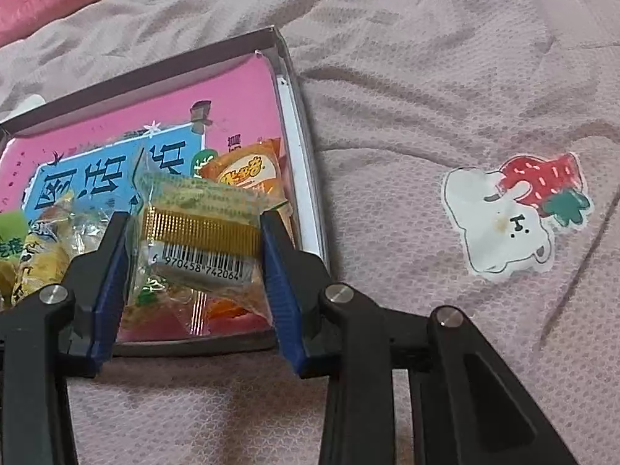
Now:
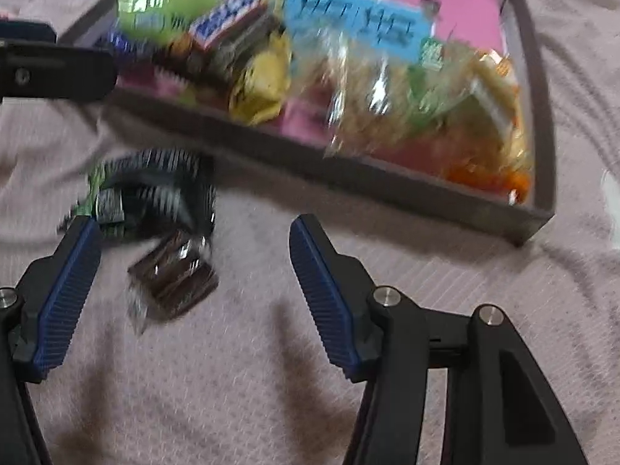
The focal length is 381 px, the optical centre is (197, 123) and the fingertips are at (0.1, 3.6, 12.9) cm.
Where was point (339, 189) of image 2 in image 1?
[133, 358]
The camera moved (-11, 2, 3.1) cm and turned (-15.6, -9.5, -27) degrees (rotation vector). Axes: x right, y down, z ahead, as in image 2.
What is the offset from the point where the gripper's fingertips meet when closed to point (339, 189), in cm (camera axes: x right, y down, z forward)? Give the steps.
Match in image 1: (133, 358)
Lens distortion: too large to triangulate
Estimated depth ≈ 16.7 cm
Right of the camera ≈ 6.6 cm
Down from the camera ≈ 3.1 cm
Offset = (right, down, depth) − fingertips = (6.6, 3.1, 16.7) − (0.1, 3.6, 12.9) = (6.5, -0.5, 3.8) cm
Between the fingers? no
